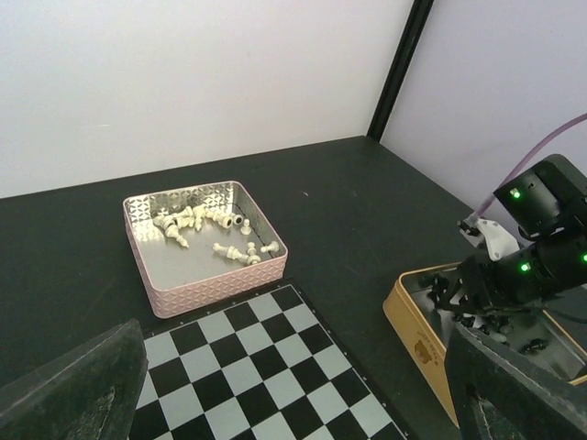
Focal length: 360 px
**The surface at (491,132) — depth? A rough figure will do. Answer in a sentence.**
The camera sees the surface at (491,132) at a depth of 717 millimetres.

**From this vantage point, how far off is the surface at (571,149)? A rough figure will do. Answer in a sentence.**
The surface at (571,149) lies at roughly 617 millimetres from the camera.

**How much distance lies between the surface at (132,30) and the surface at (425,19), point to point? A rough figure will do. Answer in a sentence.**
The vector from the surface at (132,30) to the surface at (425,19) has a length of 595 millimetres.

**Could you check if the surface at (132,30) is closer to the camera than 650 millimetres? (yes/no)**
yes

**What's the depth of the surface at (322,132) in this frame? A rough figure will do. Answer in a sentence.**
The image puts the surface at (322,132) at a depth of 841 millimetres.

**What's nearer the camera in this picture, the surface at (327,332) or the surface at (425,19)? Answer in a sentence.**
Of the surface at (327,332) and the surface at (425,19), the camera is closer to the surface at (327,332).

